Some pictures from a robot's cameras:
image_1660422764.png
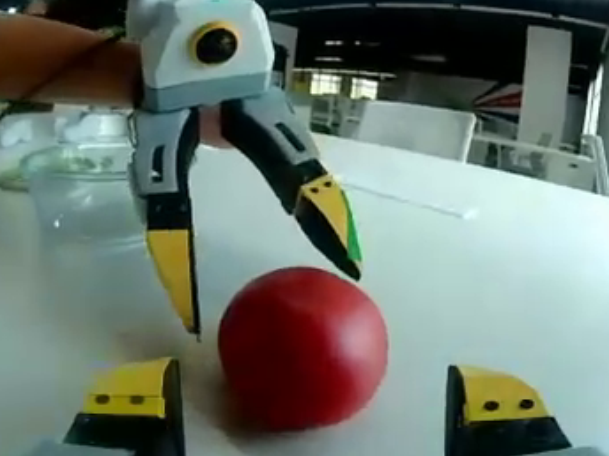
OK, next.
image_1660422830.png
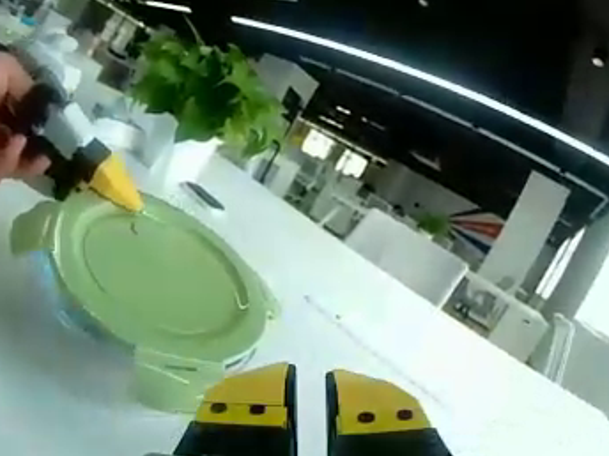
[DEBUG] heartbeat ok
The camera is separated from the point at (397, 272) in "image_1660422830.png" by 50.8 in.
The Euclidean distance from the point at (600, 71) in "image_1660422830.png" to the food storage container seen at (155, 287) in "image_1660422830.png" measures 128.2 in.
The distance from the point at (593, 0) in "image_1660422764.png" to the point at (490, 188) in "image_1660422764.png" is 174.9 in.
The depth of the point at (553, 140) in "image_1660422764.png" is 164.4 in.
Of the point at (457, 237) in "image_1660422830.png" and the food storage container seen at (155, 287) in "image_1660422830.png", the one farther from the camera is the point at (457, 237) in "image_1660422830.png".
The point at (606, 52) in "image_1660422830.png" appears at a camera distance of 72.2 in.
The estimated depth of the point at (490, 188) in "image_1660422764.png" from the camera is 26.9 in.
